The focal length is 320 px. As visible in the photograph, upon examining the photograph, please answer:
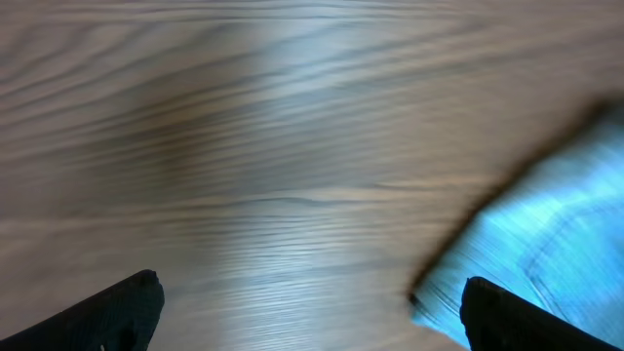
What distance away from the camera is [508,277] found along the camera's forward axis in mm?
273

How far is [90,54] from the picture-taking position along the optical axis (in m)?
0.197

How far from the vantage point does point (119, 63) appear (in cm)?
20.2

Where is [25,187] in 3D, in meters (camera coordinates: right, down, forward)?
(-0.196, 0.008, 0.214)

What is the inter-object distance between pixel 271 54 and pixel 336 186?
0.110m

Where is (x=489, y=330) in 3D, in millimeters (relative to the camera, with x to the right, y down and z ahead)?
(46, 40, 82)

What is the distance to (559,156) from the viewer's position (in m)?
0.271

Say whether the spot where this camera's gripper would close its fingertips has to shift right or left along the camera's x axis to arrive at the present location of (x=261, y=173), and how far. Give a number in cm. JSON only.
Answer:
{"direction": "left", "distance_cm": 3.8}

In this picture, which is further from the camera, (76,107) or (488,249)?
(488,249)

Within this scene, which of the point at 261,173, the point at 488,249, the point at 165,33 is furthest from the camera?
the point at 488,249

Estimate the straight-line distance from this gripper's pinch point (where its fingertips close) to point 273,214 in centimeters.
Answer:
15.9

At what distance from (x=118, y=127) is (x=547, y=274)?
0.368 metres

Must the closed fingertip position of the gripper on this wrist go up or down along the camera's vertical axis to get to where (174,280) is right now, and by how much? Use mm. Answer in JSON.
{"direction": "down", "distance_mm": 50}

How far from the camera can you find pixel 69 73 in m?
0.199

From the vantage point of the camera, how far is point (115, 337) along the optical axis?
0.076 meters

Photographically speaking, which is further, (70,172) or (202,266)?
(202,266)

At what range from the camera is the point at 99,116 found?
209 millimetres

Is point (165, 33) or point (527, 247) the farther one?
point (527, 247)

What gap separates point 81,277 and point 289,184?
17.4 cm

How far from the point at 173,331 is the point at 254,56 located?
9.20 inches

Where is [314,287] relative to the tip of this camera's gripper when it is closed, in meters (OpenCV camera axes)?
(0.002, 0.064, 0.184)

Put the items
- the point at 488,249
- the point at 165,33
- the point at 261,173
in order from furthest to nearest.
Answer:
the point at 488,249 > the point at 261,173 > the point at 165,33

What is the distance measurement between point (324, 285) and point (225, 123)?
0.162 metres

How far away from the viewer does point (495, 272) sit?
0.889ft

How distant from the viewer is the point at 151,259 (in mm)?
245

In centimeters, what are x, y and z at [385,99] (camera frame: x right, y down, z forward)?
(5.5, -5.8, 23.9)

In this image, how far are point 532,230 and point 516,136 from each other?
3.20 inches
